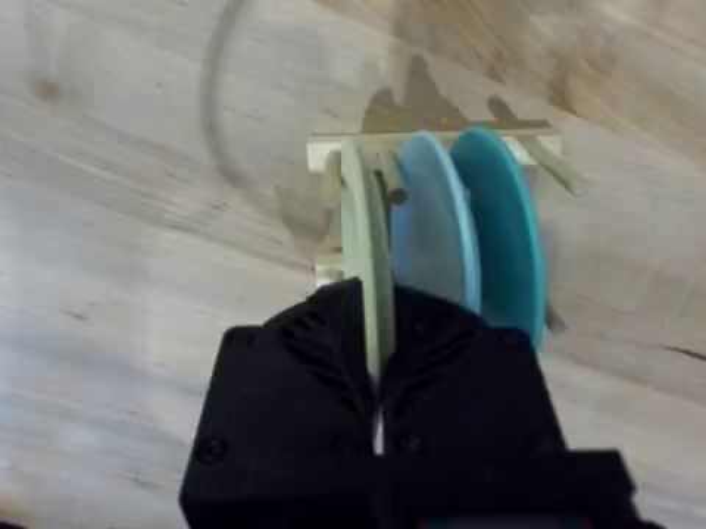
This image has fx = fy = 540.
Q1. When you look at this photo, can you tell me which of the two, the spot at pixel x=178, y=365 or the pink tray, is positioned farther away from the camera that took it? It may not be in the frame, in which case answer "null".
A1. null

Q2. Checking: how far is the teal plate from my camera right now? It may not be in the frame, in which case answer "null".
A2. 197 mm

